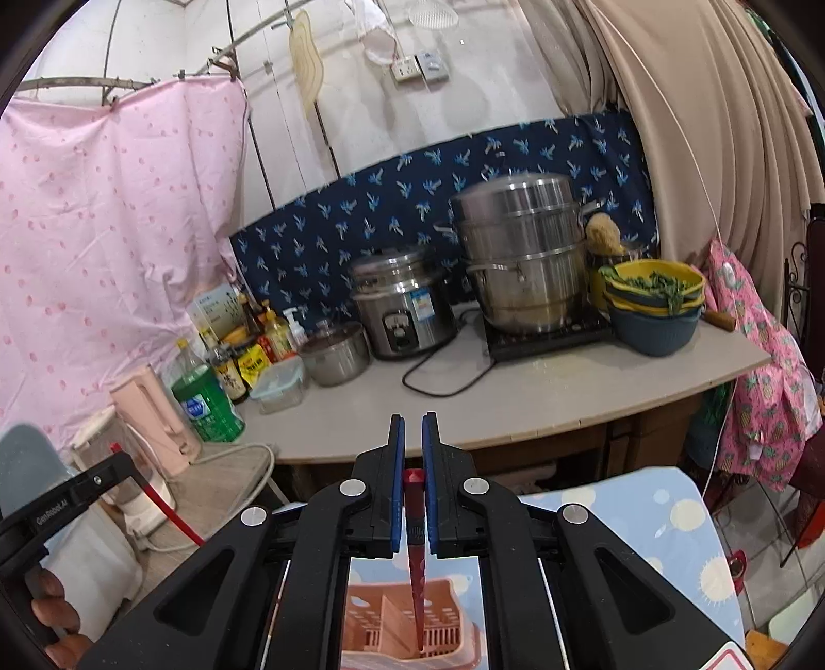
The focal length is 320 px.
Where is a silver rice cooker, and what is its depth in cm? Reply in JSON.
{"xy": [399, 291], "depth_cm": 73.1}
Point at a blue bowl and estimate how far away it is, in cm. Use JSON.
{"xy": [654, 336], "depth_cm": 47.9}
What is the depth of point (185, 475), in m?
0.526
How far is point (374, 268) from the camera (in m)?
0.731
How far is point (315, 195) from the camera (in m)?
0.907
